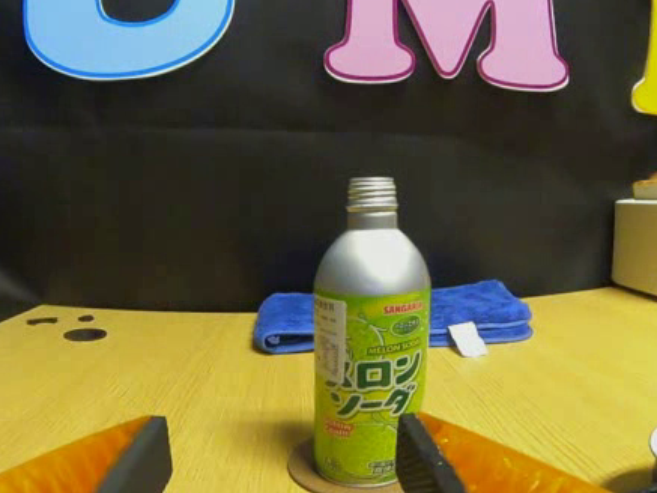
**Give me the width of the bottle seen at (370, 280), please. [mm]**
60

